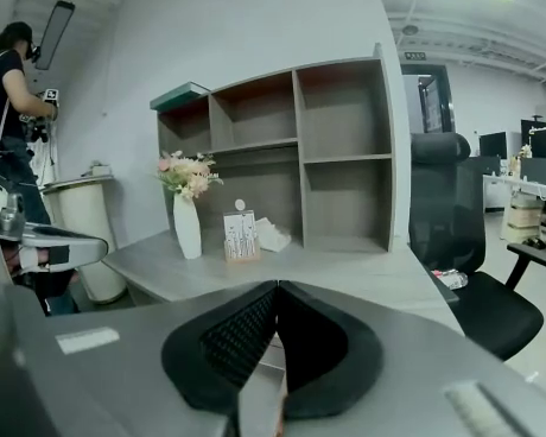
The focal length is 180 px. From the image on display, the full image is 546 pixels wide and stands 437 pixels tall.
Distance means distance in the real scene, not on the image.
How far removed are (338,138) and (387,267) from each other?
42.2 cm

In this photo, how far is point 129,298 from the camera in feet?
3.077

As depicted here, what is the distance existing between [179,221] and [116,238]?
1.418 meters

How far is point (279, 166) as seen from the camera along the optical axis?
2.118 feet

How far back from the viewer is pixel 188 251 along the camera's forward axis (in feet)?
1.789

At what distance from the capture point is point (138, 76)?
80.5 centimetres

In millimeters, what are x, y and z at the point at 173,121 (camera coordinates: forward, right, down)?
(725, -481, -449)

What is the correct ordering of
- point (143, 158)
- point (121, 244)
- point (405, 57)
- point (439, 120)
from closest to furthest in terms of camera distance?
point (143, 158), point (121, 244), point (405, 57), point (439, 120)

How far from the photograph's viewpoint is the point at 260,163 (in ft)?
2.161

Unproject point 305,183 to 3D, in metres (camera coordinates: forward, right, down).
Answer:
(0.515, 0.096, -0.102)

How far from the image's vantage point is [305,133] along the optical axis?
50.9cm

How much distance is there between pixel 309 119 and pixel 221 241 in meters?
0.548

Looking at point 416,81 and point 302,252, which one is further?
point 416,81

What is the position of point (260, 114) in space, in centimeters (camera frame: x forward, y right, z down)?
(61.0, -5.0, -39.0)

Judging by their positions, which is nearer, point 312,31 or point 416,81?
point 312,31

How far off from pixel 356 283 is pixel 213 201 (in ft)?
2.207

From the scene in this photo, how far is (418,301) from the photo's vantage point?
0.902 feet

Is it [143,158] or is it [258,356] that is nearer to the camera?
[258,356]

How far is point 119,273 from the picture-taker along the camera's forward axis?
0.481 m

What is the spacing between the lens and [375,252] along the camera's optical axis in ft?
1.573

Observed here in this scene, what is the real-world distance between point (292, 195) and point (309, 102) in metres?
0.339

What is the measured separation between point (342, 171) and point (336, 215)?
15.6 cm

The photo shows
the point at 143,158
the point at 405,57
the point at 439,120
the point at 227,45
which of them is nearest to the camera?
the point at 227,45
